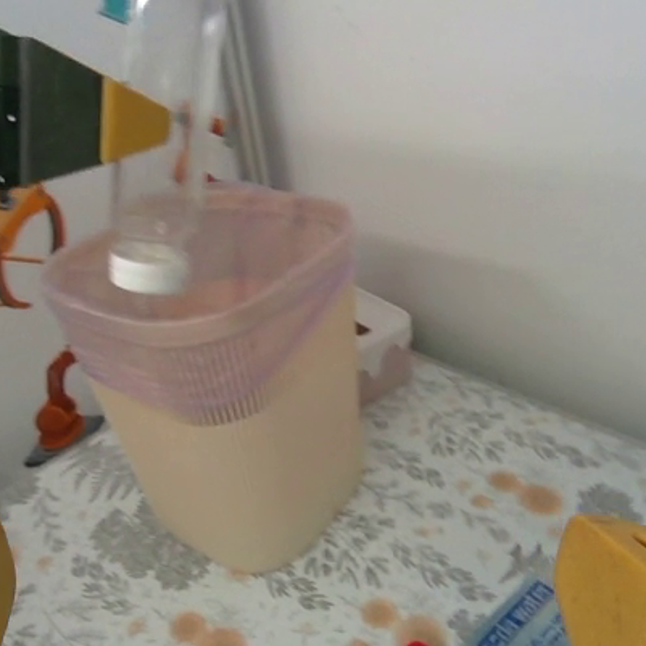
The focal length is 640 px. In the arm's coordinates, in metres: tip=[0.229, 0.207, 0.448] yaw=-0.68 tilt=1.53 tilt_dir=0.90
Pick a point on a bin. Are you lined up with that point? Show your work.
Bin: at (247, 464)
Spot straight below the gripper: below the picture
Offset right in the picture ≈ -0.071 m
Offset up in the picture ≈ 0.337 m
Picture right, in the arm's axes = (cos(yaw), sin(yaw)) = (cos(-0.68), sin(-0.68)) = (0.778, -0.629)
Picture up, in the arm's axes = (-sin(yaw), cos(yaw)) = (0.629, 0.778)
Move = offset right · picture right + offset up · picture up = -0.071 · (0.778, -0.629) + 0.337 · (0.629, 0.778) = (0.157, 0.307) m
Target = tip + move = (0.229, 0.207) + (0.157, 0.307) = (0.386, 0.514) m
Length of the move = √(0.157² + 0.307²) = 0.345 m
Lined up (within 0.02 m)? 0.345 ≥ 0.02, so no
